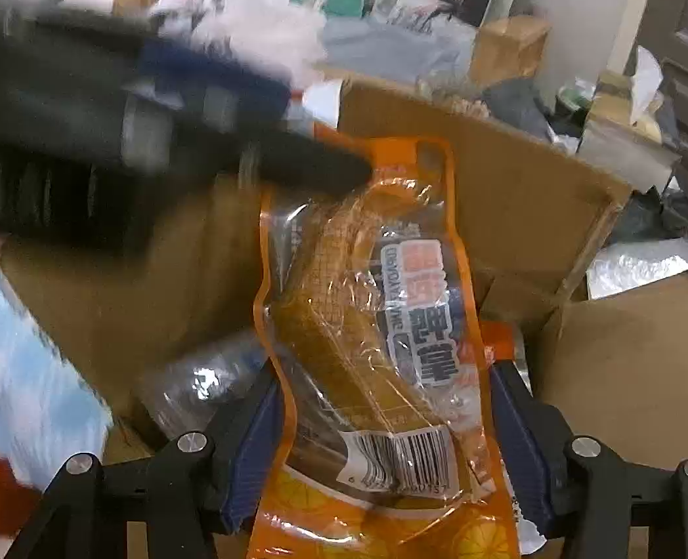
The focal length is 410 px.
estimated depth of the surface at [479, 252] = 7 inches
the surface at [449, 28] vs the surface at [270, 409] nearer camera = the surface at [270, 409]
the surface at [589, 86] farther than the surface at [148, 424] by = 37 inches
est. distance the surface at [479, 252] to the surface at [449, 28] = 57 inches
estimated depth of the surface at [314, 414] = 5 inches
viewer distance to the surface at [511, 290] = 7 inches
